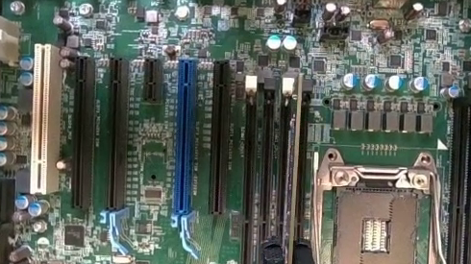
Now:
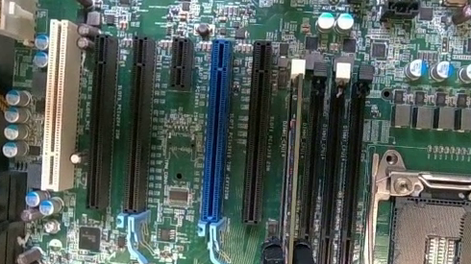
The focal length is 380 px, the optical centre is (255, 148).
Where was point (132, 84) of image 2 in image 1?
[109, 98]
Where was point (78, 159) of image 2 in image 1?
[63, 166]
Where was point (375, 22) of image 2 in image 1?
[315, 42]
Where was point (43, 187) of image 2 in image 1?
[32, 191]
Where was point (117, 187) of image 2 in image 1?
[98, 189]
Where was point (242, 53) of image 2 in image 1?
[205, 70]
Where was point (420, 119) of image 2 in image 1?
[353, 122]
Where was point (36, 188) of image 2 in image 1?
[24, 193]
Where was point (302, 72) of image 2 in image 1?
[254, 86]
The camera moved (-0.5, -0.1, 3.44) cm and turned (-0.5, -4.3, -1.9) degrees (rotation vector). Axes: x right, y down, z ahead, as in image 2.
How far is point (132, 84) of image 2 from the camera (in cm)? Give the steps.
In image 1: (109, 98)
Lens distortion: small
Without the rotation = (109, 98) rotated by (0.5, 4.3, 1.9) degrees = (142, 92)
Shift in x = 142 − 132 = 10 px
Pixels from centre = 142 − 255 = -113 px
Depth = (focal length × move right − pixels from centre × move ahead) ÷ shift = (380 × (-0.5) − (-113) × 3.44) ÷ 10 = (-190 − (-388.72)) ÷ 10 = 198.72 ÷ 10 = 19.9 cm
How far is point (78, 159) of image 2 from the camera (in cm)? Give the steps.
In image 1: (63, 166)
Lens distortion: small
Without the rotation = (63, 166) rotated by (0.5, 4.3, 1.9) degrees = (97, 156)
Shift in x = 97 − 78 = 19 px
Pixels from centre = 97 − 255 = -158 px
Depth = (focal length × move right − pixels from centre × move ahead) ÷ shift = (380 × (-0.5) − (-158) × 3.44) ÷ 19 = (-190 − (-543.52)) ÷ 19 = 353.52 ÷ 19 = 18.6 cm
